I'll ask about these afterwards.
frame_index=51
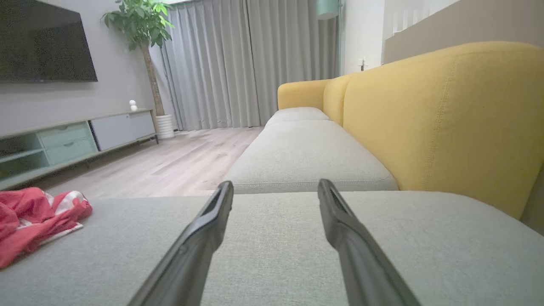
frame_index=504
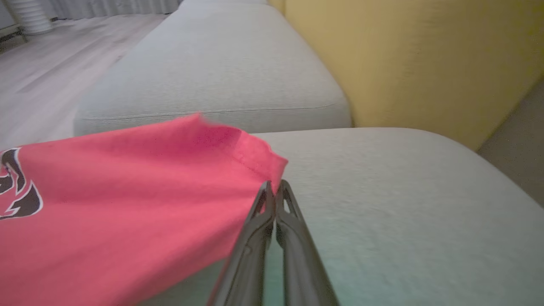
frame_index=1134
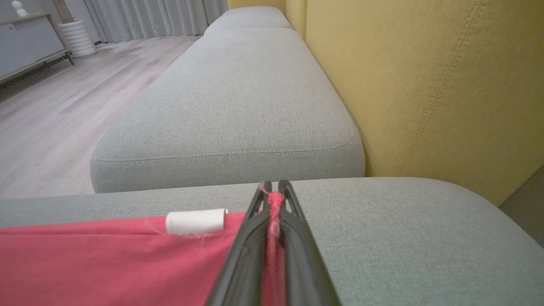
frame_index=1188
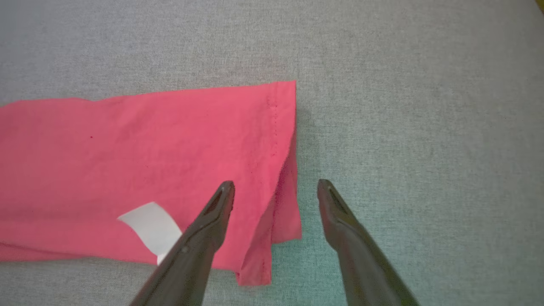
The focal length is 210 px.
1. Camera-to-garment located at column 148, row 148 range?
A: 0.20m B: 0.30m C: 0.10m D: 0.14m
D
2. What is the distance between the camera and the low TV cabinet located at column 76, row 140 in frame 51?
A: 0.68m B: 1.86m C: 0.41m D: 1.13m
B
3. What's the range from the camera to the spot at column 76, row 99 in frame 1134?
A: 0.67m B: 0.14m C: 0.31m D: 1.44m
D
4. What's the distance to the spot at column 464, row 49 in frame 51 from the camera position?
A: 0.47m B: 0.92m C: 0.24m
A
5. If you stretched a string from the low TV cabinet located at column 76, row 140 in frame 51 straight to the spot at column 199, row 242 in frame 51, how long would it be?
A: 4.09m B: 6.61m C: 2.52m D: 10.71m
C
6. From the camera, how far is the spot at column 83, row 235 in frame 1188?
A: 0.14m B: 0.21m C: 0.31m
A
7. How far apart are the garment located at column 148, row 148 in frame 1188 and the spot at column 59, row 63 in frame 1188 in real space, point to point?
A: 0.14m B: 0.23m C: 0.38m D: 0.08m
A
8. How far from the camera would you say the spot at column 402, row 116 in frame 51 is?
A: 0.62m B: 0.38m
A
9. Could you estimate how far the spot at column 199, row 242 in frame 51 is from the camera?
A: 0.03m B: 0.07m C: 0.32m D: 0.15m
B
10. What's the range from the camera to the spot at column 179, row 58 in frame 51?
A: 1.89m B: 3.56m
B
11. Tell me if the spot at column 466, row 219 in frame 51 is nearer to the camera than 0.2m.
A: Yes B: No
B
